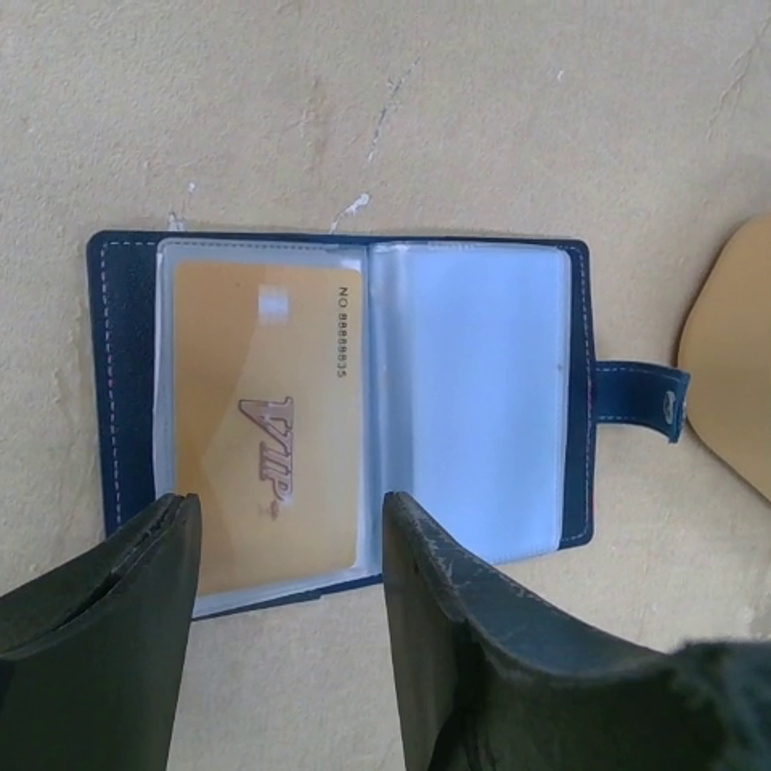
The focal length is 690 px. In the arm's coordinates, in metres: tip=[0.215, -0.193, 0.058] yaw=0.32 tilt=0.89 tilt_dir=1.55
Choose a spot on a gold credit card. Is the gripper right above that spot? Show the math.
Gold credit card: pixel (265, 317)
Going straight down, the gripper lands at: (243, 486)
Offset right in the picture ≈ 0.005 m
Offset up in the picture ≈ 0.044 m
Picture right, in the arm's axes = (cos(yaw), sin(yaw)) = (cos(0.32), sin(0.32)) = (0.949, 0.315)
Picture up, in the arm's axes = (-sin(yaw), cos(yaw)) = (-0.315, 0.949)
Move = offset right × picture right + offset up × picture up = 0.005 × (0.949, 0.315) + 0.044 × (-0.315, 0.949) = (-0.009, 0.043) m
Goal = tip + move = (0.215, -0.193) + (-0.009, 0.043) = (0.206, -0.150) m
Distance to move = √((-0.009)² + 0.043²) = 0.044 m
Lined up (within 0.02 m)? 0.044 ≥ 0.02, so no
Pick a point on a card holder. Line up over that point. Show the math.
Card holder: pixel (492, 394)
Going straight down, the gripper lands at: (243, 486)
Offset right in the picture ≈ 0.076 m
Offset up in the picture ≈ 0.024 m
Picture right, in the arm's axes = (cos(yaw), sin(yaw)) = (cos(0.32), sin(0.32)) = (0.949, 0.315)
Picture up, in the arm's axes = (-sin(yaw), cos(yaw)) = (-0.315, 0.949)
Move = offset right × picture right + offset up × picture up = 0.076 × (0.949, 0.315) + 0.024 × (-0.315, 0.949) = (0.065, 0.047) m
Goal = tip + move = (0.215, -0.193) + (0.065, 0.047) = (0.280, -0.146) m
Distance to move = √(0.065² + 0.047²) = 0.080 m
Lined up before moving (within 0.02 m)? 0.080 ≥ 0.02, so no
